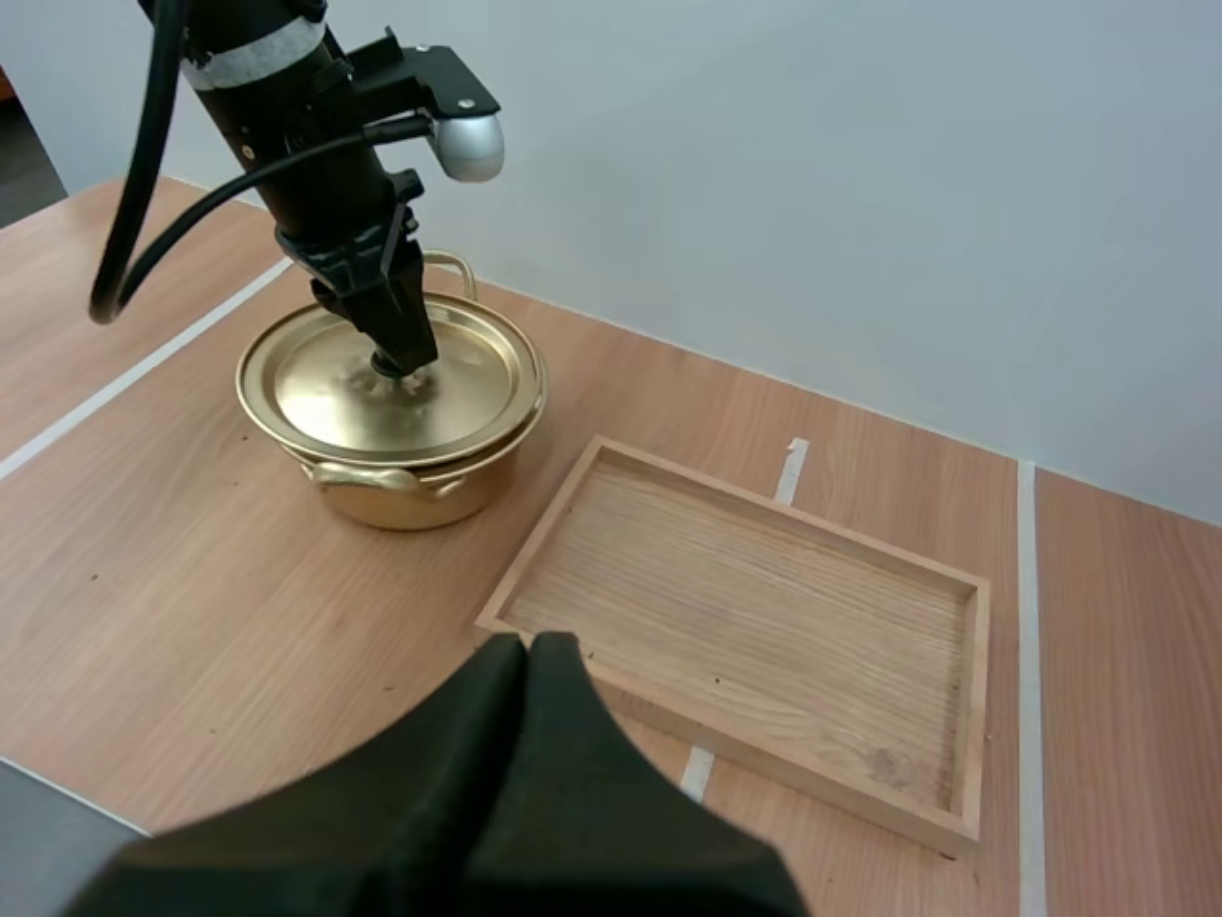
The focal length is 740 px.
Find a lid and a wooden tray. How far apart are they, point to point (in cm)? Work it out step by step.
Lid: at (312, 390), depth ≈ 41.6 cm
Wooden tray: at (816, 654), depth ≈ 40.9 cm
Gap across the image ≈ 31.8 cm
Depth gap = 41.6 − 40.9 = 0.7 cm
Distance = √(gap across the image² + depth gap²) = √(31.8² + 0.7²) = 31.8 cm
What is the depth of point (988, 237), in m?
0.456
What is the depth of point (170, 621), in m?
0.388
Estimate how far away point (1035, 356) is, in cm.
49.6
